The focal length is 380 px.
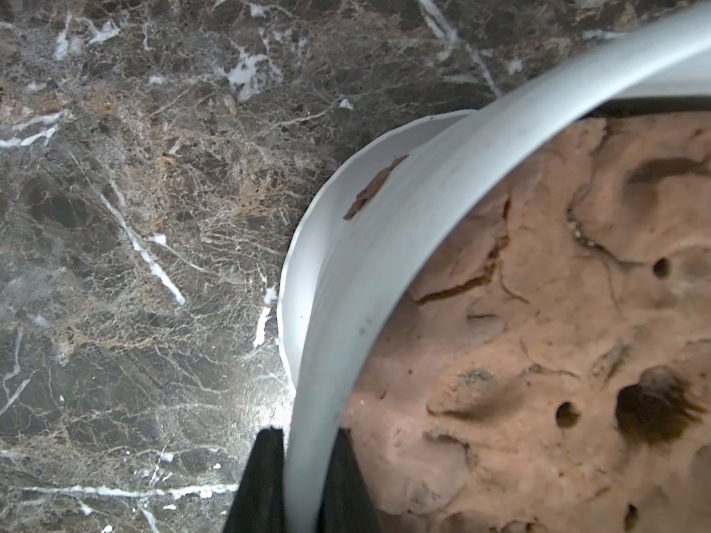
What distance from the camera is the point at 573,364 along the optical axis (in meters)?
0.11

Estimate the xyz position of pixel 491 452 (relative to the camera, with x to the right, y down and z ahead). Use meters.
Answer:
(0.036, 0.047, 0.114)

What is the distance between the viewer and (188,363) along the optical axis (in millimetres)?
243

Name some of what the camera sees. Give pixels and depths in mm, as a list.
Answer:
- reddish-brown domed fill (619, 314): 109 mm

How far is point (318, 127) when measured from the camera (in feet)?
0.74

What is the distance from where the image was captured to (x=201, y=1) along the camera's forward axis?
206 mm

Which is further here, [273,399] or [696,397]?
[273,399]

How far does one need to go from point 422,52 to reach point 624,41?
172 millimetres

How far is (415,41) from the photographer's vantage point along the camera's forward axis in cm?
22.1

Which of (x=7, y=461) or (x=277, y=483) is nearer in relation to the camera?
(x=277, y=483)

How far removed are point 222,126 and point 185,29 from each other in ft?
0.19

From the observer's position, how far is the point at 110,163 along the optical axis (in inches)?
8.54

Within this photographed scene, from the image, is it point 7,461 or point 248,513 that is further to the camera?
point 7,461

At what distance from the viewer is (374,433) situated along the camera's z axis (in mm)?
107

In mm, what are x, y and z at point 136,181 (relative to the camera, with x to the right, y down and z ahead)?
(-140, -51, 220)

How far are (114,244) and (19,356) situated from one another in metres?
0.10

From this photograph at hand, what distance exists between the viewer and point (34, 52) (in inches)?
7.93
